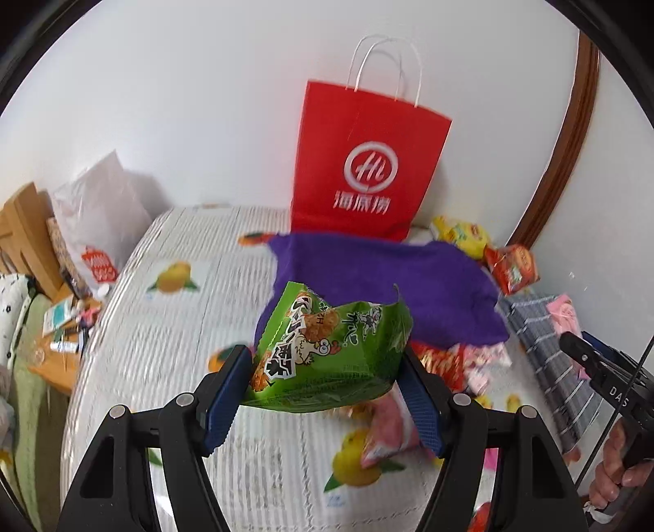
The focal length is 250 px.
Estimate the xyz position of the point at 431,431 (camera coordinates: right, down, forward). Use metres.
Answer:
(0.035, 0.047, 0.065)

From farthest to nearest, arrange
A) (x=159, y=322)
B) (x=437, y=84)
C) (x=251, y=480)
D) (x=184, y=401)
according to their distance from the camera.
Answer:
1. (x=437, y=84)
2. (x=159, y=322)
3. (x=251, y=480)
4. (x=184, y=401)

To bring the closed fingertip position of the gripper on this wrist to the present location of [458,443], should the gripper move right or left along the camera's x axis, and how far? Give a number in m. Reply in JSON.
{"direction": "right", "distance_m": 0.037}

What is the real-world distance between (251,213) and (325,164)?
0.684 ft

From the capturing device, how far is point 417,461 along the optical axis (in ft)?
0.671

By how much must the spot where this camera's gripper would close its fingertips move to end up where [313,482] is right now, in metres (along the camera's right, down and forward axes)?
(-0.008, 0.151, 0.051)

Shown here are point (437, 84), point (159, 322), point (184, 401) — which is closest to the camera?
point (184, 401)

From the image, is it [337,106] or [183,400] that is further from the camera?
[337,106]

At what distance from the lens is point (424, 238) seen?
1.756 ft

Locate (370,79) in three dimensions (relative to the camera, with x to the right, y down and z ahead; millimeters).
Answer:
(85, -363, 331)

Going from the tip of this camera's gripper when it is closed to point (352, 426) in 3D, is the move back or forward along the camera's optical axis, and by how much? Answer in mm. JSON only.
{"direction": "forward", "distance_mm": 101}

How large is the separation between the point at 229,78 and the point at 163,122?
0.510 ft

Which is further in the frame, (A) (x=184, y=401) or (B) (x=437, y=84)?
(B) (x=437, y=84)

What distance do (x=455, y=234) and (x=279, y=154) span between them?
396mm

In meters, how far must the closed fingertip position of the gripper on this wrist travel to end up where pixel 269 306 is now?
0.143

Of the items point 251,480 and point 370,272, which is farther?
point 370,272

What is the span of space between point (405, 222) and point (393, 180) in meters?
0.097

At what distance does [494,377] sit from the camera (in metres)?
0.290

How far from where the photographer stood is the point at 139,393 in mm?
205

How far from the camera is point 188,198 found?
46.9 cm

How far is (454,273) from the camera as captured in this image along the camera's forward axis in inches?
16.47

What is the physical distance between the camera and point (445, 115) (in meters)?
0.380

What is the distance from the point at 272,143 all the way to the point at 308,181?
0.137m

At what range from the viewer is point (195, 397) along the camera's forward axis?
0.069m

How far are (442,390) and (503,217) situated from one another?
0.744 meters

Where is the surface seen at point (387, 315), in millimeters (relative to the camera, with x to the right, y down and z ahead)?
(26, 13, 98)

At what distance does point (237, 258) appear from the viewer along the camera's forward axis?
15.17 inches
